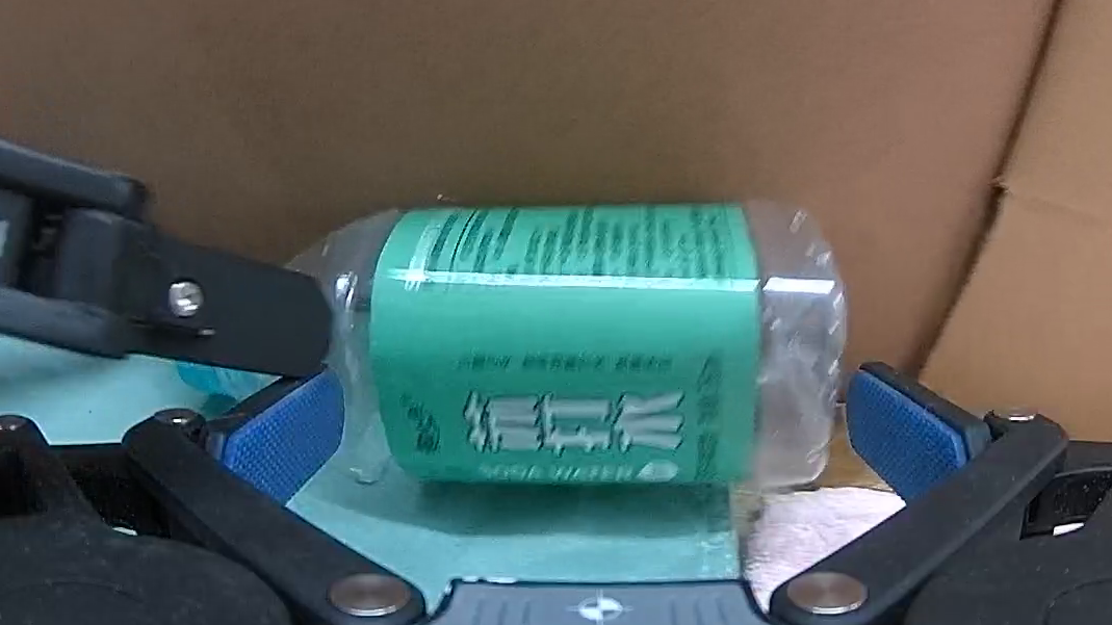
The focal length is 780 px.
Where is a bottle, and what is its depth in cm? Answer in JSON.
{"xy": [517, 344], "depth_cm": 12.7}
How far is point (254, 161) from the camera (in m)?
0.164
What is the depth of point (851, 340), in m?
0.159
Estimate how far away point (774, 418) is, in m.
0.127
